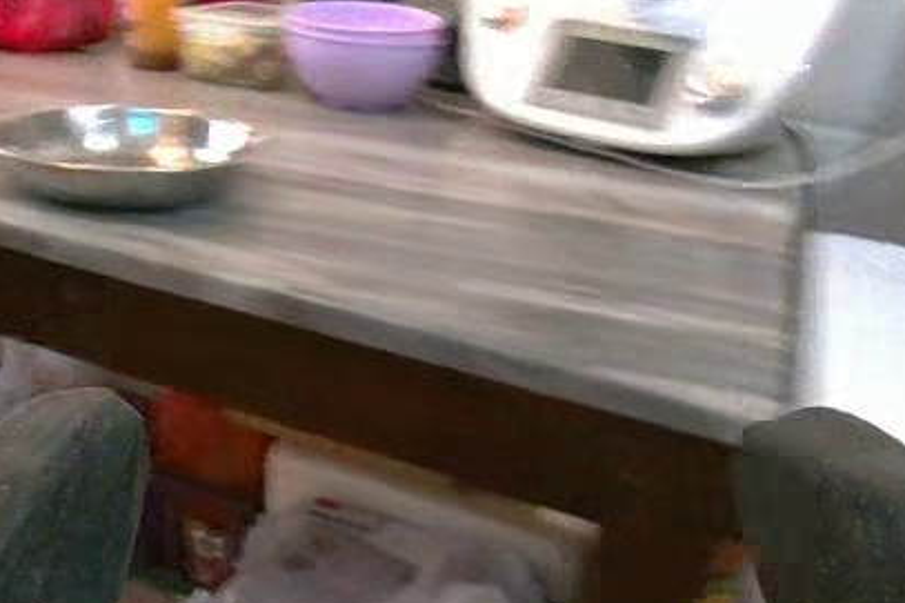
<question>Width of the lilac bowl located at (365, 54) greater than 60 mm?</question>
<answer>yes</answer>
